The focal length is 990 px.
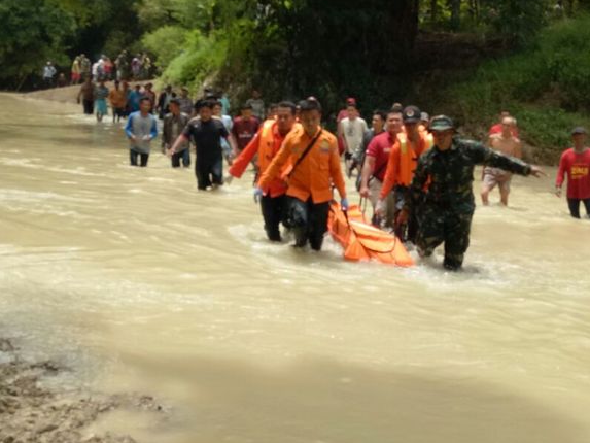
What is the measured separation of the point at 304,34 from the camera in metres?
25.7

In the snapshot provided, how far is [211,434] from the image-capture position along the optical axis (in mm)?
4988

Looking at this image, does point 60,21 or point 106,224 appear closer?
point 106,224

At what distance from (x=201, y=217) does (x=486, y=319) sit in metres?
5.51

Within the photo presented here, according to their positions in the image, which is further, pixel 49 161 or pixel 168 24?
pixel 168 24

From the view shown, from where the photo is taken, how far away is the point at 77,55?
55.2 m

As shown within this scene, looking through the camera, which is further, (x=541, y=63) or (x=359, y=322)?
(x=541, y=63)

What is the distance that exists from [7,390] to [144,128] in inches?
501

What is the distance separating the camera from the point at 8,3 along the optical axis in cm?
4949

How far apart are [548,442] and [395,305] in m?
3.14

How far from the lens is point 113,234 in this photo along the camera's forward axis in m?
10.8

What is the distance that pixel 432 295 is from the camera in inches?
343

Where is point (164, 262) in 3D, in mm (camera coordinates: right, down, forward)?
(-1238, 385, 9407)

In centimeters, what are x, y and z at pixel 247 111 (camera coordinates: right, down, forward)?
(-81, -187, 1695)

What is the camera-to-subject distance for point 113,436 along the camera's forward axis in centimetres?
474

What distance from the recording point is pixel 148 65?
4605cm

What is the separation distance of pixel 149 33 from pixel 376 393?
42.7 metres

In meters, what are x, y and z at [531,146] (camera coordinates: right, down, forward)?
(5.28, -1.66, 22.09)

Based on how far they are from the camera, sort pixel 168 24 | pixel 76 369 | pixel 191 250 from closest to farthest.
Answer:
pixel 76 369, pixel 191 250, pixel 168 24

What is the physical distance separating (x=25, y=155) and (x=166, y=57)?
72.4 feet

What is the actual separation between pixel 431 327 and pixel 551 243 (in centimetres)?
510

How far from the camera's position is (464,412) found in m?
5.58

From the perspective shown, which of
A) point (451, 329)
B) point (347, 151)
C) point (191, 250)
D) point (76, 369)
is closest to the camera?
point (76, 369)
